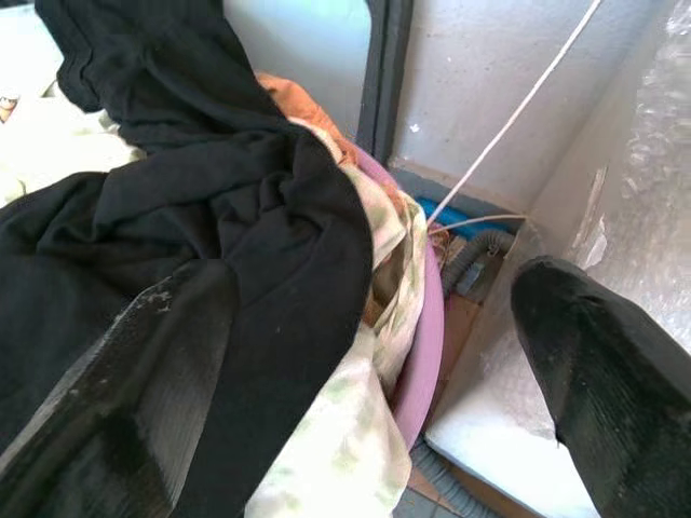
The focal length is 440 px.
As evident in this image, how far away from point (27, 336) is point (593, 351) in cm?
20.3

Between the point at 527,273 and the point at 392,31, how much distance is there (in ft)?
2.31

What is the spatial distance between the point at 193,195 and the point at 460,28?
63.9cm

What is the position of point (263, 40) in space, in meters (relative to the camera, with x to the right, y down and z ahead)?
(-0.065, -0.167, 0.333)

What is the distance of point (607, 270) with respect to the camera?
0.733 ft

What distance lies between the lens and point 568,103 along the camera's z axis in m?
0.70

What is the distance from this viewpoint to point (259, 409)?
0.511 feet

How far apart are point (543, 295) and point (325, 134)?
0.20 meters

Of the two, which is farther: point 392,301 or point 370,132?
point 370,132

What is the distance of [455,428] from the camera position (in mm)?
548

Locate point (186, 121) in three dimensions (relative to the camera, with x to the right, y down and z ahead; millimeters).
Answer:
(-87, -73, 233)

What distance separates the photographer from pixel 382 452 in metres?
0.18

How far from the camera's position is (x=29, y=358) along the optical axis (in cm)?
17.3

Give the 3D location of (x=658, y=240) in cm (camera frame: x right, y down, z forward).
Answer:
(13.4, -0.8, 18.7)

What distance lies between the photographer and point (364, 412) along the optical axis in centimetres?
17.4

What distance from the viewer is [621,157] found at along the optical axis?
0.703 ft

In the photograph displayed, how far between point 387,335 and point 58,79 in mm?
249

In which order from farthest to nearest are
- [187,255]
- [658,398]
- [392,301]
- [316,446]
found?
1. [392,301]
2. [187,255]
3. [316,446]
4. [658,398]

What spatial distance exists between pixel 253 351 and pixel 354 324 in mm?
41

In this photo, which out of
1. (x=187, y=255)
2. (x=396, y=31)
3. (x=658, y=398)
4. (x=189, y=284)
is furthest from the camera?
(x=396, y=31)

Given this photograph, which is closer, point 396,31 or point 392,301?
point 392,301

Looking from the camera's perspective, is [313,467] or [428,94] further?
[428,94]

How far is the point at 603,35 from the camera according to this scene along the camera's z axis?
60.2cm
